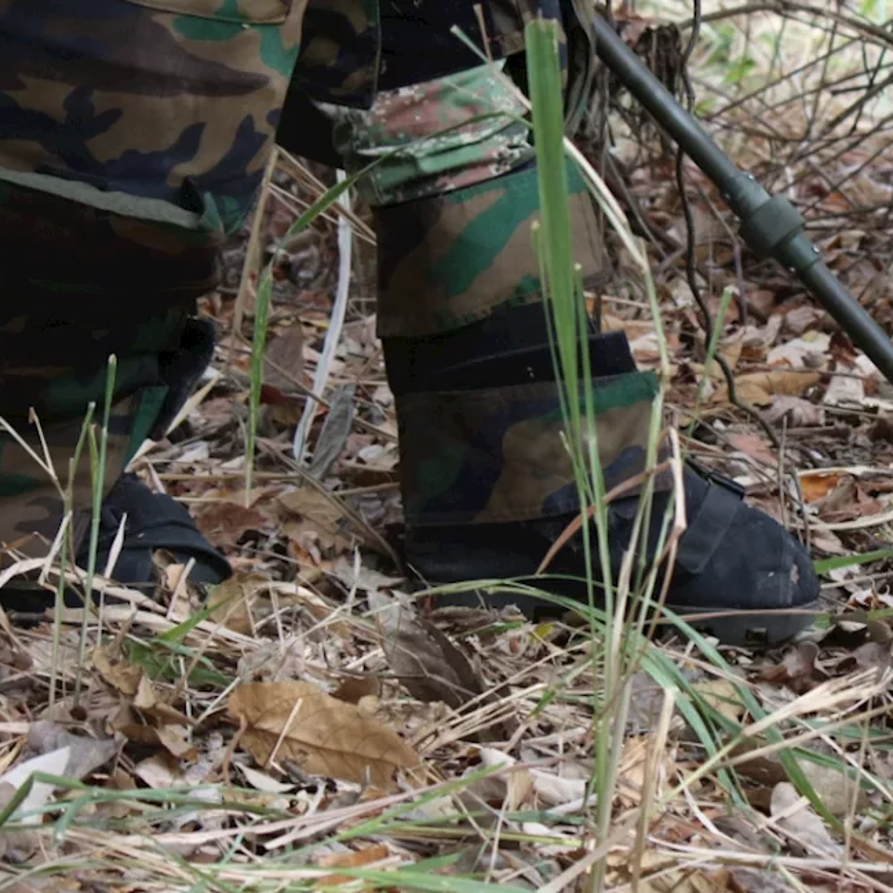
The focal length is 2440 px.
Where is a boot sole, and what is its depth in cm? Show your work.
Pixel: (698, 618)
Endpoints: (433, 597), (806, 629)
Size in pixels = sqrt((806 - 433)^2 + (629 - 597)^2) = 374 px
Physical size: about 27.1 cm
Distance = focal length * physical size / size in pixels = 2440 * 27.1 / 374 = 176.8 cm
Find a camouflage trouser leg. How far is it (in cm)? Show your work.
Pixel: (478, 306)
Endpoints: (425, 83), (528, 517)
Size in pixels = sqrt((528 - 425)^2 + (517 - 83)^2) = 446 px
Physical size: about 31.8 cm
Distance = focal length * physical size / size in pixels = 2440 * 31.8 / 446 = 174.0 cm
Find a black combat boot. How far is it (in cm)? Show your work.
Pixel: (534, 492)
Endpoints: (392, 386), (812, 619)
Size in pixels = sqrt((812 - 392)^2 + (619 - 386)^2) = 480 px
Physical size: about 34.8 cm
Distance = focal length * physical size / size in pixels = 2440 * 34.8 / 480 = 176.9 cm
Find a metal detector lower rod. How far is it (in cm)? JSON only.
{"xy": [839, 302], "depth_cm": 172.8}
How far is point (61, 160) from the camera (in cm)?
148.3
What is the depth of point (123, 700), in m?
1.463
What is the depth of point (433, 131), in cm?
171.1
